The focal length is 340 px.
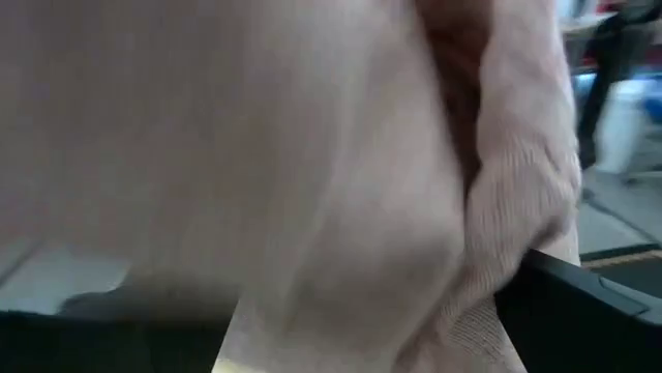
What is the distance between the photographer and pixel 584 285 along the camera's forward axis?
6.9 cm

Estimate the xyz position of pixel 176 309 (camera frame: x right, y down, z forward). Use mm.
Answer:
(-32, 24, 67)

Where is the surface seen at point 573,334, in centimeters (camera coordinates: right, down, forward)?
(5.0, 3.0, 6.9)

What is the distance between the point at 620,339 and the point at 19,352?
90mm

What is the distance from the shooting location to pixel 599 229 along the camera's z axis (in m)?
1.87

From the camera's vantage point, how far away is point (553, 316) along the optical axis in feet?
0.24

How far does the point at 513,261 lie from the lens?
0.260ft

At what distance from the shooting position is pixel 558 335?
0.07 m

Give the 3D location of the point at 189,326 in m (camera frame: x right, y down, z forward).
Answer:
(-0.031, 0.030, 0.072)

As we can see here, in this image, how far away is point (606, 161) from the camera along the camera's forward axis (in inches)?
95.24

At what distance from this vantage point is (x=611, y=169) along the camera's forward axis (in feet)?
7.87

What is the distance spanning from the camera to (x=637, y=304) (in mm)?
62

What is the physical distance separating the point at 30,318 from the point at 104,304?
0.082 ft

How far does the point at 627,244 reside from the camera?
1754mm
